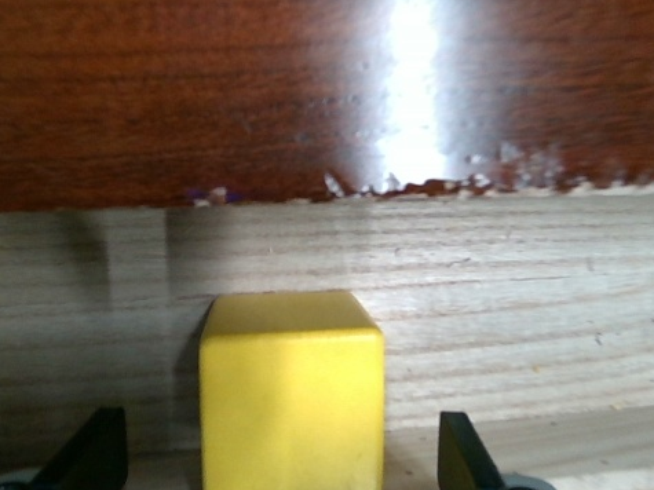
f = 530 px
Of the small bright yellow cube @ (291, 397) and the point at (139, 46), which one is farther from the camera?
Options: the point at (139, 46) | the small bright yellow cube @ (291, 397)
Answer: the small bright yellow cube @ (291, 397)
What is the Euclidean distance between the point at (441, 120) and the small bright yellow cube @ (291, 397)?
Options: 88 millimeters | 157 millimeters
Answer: 88 millimeters
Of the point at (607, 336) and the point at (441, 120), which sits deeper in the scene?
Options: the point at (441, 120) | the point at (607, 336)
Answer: the point at (607, 336)
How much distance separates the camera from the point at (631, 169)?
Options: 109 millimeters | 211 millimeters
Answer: 109 millimeters
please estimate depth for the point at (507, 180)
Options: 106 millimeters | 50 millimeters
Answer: 106 millimeters
